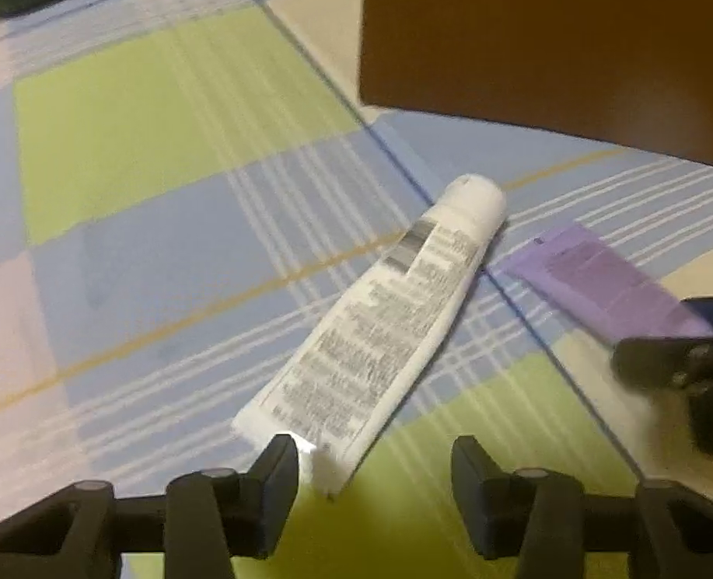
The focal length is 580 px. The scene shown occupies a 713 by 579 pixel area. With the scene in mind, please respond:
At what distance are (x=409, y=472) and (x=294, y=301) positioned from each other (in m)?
0.080

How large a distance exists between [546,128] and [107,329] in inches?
9.24

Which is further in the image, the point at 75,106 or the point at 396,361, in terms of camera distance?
the point at 75,106

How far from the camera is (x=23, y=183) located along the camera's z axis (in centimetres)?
25.5

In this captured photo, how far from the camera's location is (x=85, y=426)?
0.630 ft

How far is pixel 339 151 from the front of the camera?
0.277 metres

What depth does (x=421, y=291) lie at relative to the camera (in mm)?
216

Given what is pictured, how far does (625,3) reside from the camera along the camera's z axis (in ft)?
0.707

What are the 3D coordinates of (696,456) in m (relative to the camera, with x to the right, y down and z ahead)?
(0.135, 0.066, 0.196)

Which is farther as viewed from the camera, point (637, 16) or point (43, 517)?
point (637, 16)

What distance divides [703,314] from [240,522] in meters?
0.182

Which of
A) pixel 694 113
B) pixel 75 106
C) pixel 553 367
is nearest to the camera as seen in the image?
pixel 553 367

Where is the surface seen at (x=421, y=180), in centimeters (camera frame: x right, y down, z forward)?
(3.0, -5.1, 26.9)

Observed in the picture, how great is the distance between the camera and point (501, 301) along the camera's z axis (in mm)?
233

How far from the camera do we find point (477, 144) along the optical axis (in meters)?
0.283

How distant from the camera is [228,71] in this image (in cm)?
30.9

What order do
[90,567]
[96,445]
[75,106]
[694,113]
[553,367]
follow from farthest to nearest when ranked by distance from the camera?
[75,106]
[694,113]
[553,367]
[96,445]
[90,567]

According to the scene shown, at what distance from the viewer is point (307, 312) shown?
0.226 m

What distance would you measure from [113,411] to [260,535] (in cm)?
11.9

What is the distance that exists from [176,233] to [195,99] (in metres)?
0.094

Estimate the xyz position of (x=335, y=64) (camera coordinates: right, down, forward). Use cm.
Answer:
(-1.3, -12.9, 31.7)

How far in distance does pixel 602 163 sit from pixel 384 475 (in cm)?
19.8

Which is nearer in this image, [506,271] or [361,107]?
[506,271]
